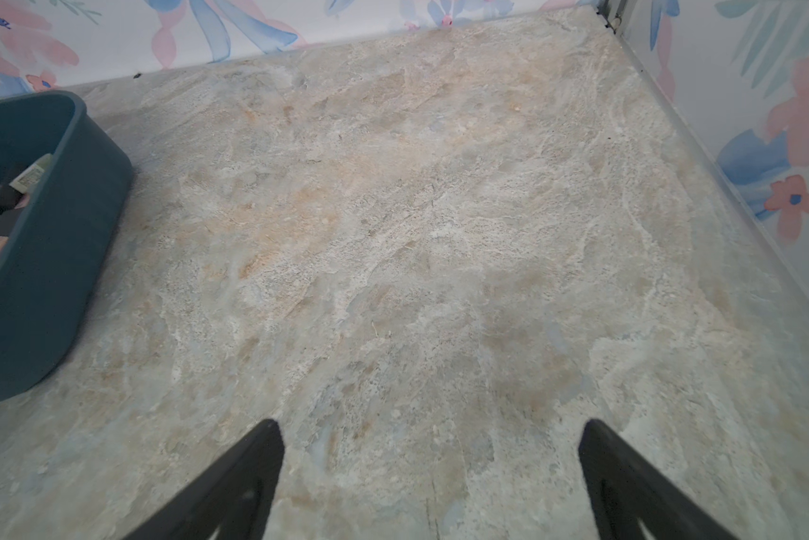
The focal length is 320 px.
From the fingertips, how far forward (along the gripper axis) is the dark teal plastic tub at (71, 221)?
A: 3.1 in
B: 6.2 in
C: 12.3 in
B
Alignment to the dark teal plastic tub, two components please: lateral and vertical.
A: right 10.7 in, up 0.1 in
B: left 10.7 in, up 0.1 in
B
